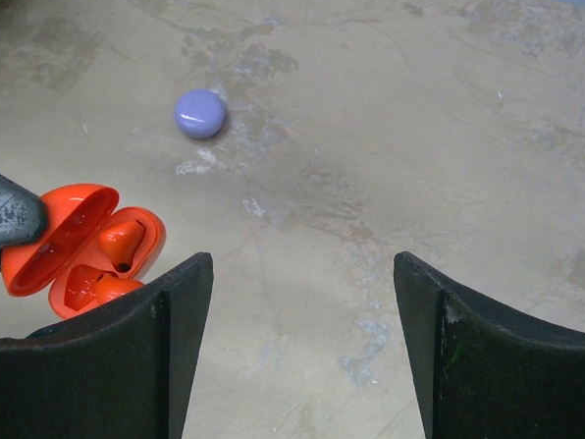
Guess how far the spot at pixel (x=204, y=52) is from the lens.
Roughly 41.3 centimeters.
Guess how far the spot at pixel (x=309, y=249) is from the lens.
Roughly 36.3 centimeters.
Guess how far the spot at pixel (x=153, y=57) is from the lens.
Roughly 41.2 centimeters.
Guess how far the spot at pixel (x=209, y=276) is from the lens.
Roughly 14.5 centimeters.
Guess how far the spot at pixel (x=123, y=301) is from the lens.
Roughly 9.7 centimeters.
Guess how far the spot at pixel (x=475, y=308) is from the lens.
Roughly 8.8 centimeters.
